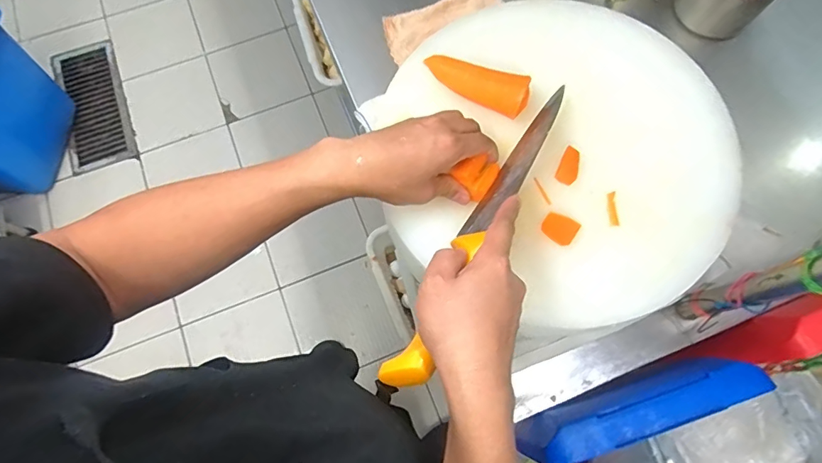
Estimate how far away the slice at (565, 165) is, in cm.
46.6
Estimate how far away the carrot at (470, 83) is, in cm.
47.2
